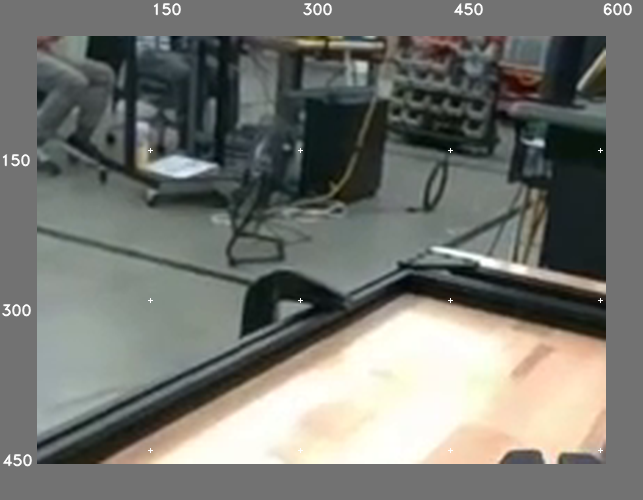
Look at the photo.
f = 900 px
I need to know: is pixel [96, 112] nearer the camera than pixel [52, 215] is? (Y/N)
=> N
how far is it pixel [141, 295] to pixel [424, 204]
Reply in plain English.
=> About 1.25 meters apart.
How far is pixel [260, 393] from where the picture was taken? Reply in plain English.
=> Pixel [260, 393] sits about 0.56 meters away.
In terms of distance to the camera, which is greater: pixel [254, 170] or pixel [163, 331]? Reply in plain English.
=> Pixel [254, 170] is the more distant one.
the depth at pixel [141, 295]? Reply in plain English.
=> It's 2.57 meters away.
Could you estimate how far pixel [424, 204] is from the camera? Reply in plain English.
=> I'd say 3.41 meters.
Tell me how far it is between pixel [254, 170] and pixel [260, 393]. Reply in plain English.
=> roughly 3.00 meters
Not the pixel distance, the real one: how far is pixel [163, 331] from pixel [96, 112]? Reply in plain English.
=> Straight line: 2.04 meters.
